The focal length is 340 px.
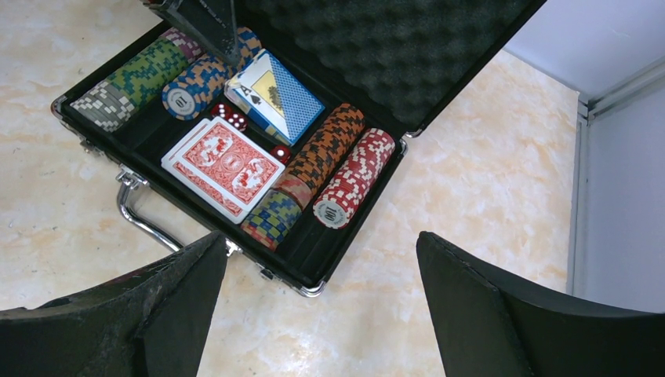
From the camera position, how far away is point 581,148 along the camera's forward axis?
549 millimetres

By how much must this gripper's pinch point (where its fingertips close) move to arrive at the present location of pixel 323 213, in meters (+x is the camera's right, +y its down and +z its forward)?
(-0.006, 0.003, 0.202)

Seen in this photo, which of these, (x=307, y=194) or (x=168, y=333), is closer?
(x=168, y=333)

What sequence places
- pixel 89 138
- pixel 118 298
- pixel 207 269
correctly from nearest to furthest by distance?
pixel 118 298, pixel 207 269, pixel 89 138

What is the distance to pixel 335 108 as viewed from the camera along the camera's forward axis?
38.4cm

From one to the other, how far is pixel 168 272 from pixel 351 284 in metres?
0.282

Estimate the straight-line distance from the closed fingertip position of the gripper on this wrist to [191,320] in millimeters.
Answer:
62

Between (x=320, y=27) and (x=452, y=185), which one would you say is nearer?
(x=320, y=27)

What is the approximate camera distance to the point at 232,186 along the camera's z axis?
32.6 centimetres

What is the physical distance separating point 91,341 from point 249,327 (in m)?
0.276

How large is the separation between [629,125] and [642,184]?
0.122 metres

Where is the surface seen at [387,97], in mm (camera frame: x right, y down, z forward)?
(61, -105, 383)

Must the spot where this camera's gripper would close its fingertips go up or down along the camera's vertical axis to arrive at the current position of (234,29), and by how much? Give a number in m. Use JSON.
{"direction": "up", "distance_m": 0.167}

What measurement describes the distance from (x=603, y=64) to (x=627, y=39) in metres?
0.049

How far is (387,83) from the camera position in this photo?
37.1 centimetres

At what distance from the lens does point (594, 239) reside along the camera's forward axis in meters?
0.501

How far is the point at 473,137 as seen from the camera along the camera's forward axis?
0.476 m

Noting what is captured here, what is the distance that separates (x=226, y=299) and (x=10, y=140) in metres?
0.249

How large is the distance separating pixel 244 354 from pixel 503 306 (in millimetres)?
289

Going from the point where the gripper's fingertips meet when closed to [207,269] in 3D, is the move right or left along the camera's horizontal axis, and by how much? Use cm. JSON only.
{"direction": "left", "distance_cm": 4.2}

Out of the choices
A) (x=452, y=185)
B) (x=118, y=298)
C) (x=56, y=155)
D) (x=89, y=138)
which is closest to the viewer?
(x=118, y=298)

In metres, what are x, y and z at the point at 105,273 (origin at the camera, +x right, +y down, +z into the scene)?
(-0.203, 0.074, 0.300)

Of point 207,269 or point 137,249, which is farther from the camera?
point 137,249

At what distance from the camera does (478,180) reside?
1.487ft

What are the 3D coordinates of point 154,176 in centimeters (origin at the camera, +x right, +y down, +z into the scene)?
(-16.0, -1.3, 30.2)

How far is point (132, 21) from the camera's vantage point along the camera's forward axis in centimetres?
38.7

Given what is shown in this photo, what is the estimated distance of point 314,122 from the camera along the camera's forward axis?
1.258ft
